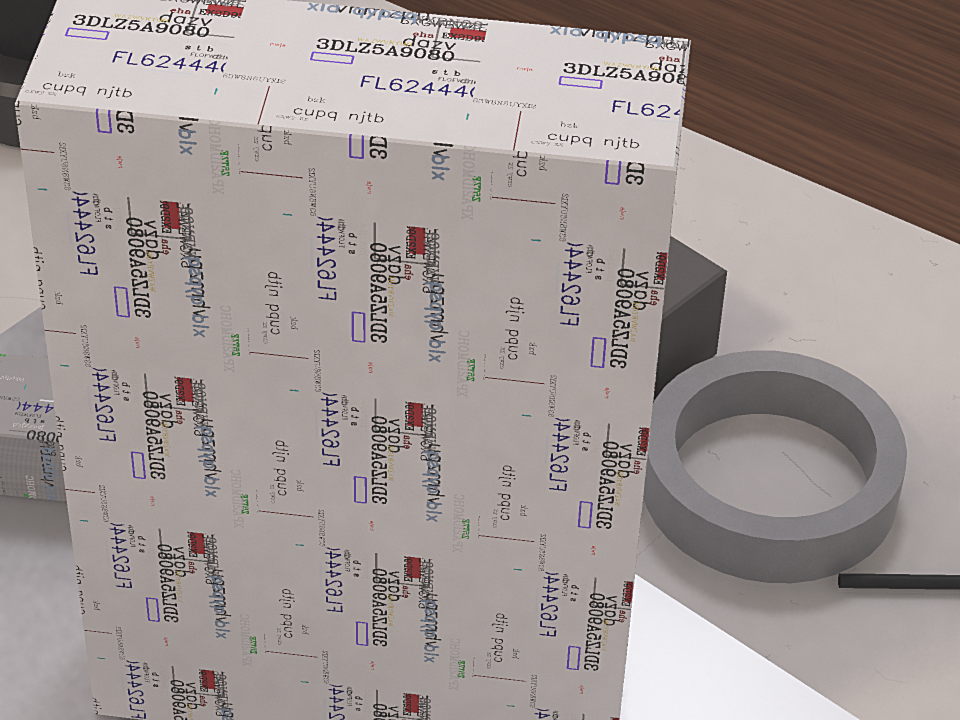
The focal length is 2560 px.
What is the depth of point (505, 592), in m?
0.819
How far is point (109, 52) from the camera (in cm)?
71.7
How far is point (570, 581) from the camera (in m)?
0.811
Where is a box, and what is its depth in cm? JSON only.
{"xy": [351, 351], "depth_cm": 75.2}
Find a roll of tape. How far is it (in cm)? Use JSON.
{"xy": [765, 536], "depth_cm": 92.9}
